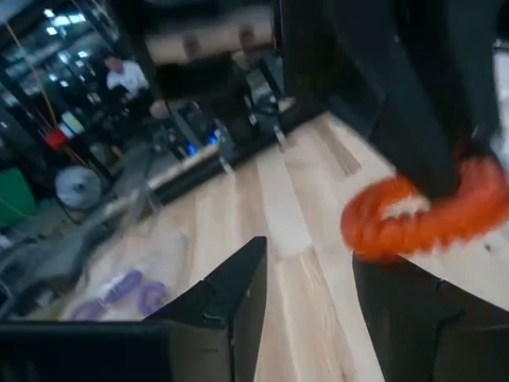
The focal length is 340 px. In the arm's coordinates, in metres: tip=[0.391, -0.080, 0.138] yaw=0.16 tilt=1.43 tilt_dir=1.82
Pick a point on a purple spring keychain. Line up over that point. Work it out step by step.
Purple spring keychain: pixel (155, 291)
Going straight down, the gripper lands: below the image
Offset right in the image ≈ -0.261 m
Offset up in the image ≈ 0.214 m
Image right, in the arm's axes = (cos(yaw), sin(yaw)) = (cos(0.16), sin(0.16)) = (0.987, 0.159)
Image up, in the arm's axes = (-sin(yaw), cos(yaw)) = (-0.159, 0.987)
Move = offset right × image right + offset up × image up = -0.261 × (0.987, 0.159) + 0.214 × (-0.159, 0.987) = (-0.292, 0.170) m
Target = tip + move = (0.391, -0.080) + (-0.292, 0.170) = (0.099, 0.090) m
Length of the move = √((-0.292)² + 0.170²) = 0.338 m
Lined up to begin with (within 0.02 m)? 0.338 ≥ 0.02, so no
